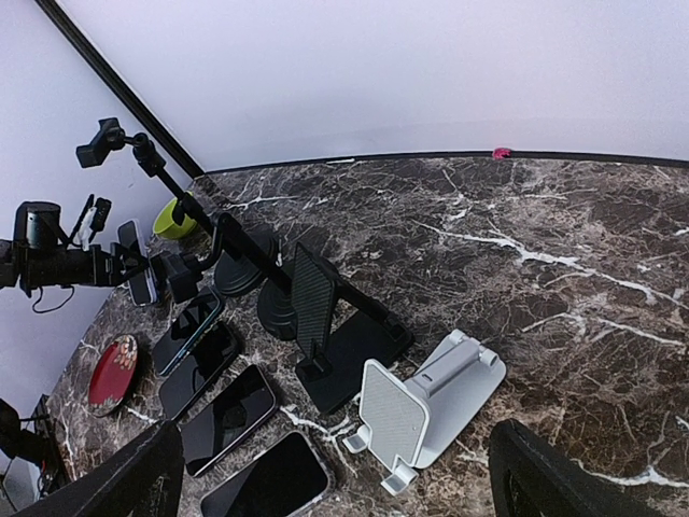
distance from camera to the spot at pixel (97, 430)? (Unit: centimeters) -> 48.3 centimeters
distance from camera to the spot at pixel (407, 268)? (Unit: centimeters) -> 38.9 centimeters
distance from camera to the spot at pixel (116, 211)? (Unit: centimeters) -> 80.6 centimeters
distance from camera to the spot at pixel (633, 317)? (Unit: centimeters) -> 23.3 centimeters
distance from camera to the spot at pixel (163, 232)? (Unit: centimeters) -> 67.3 centimeters
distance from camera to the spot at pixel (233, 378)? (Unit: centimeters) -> 41.5 centimeters
